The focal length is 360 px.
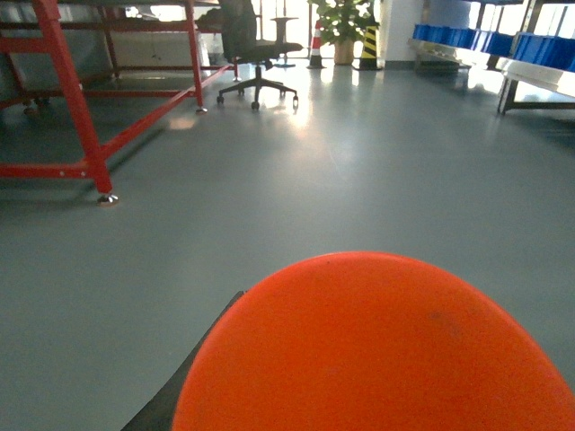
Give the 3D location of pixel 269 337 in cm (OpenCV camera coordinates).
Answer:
(-0.7, 3.1, 9.7)

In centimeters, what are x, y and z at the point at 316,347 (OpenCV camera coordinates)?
(0.6, 3.3, 9.5)

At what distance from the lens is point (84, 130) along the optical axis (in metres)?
1.275

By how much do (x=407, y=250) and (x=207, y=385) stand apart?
1.135 metres

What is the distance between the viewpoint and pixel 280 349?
0.094m

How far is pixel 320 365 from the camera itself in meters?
0.092

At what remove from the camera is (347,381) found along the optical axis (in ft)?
0.295

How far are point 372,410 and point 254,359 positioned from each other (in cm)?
3.1

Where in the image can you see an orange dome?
(378, 350)

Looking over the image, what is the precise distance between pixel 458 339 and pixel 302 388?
42mm

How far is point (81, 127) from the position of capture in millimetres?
1269

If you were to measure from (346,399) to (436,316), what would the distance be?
0.106 ft

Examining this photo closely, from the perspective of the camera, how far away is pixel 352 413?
8.6 centimetres

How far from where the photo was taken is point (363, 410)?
87mm

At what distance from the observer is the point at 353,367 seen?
0.092m
